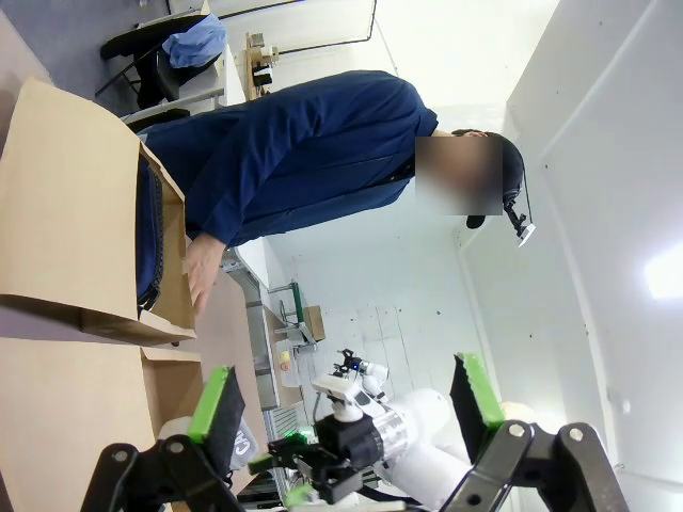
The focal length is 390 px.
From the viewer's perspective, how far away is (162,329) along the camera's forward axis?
0.433m

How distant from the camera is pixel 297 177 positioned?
0.764 metres

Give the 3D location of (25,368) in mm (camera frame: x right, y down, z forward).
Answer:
(-243, 82, 218)

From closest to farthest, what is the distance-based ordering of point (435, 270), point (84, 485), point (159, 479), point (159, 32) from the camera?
point (159, 479), point (84, 485), point (159, 32), point (435, 270)

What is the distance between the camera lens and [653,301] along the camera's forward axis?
1.531m

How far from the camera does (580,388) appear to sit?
6.911ft

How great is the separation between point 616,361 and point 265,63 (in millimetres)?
2881

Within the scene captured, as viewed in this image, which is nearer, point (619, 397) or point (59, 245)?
point (59, 245)

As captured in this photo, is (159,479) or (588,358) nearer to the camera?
(159,479)

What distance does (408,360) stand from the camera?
3.271 m

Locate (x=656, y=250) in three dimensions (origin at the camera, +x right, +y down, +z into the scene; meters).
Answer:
(1.596, -0.059, 1.497)

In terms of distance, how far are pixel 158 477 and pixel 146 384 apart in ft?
1.636

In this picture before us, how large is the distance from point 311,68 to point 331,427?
2.774 meters

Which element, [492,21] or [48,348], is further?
[492,21]

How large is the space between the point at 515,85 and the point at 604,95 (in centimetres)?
97.4

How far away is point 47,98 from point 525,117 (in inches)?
116.34

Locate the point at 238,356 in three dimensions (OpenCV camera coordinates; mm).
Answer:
(-296, 274, 1070)

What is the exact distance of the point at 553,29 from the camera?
197.9cm

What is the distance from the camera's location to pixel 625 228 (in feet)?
5.639

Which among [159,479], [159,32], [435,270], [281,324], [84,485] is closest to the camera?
[159,479]

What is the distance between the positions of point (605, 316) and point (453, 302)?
64.39 inches

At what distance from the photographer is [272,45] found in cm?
243.4

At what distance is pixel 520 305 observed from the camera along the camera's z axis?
284.6 centimetres
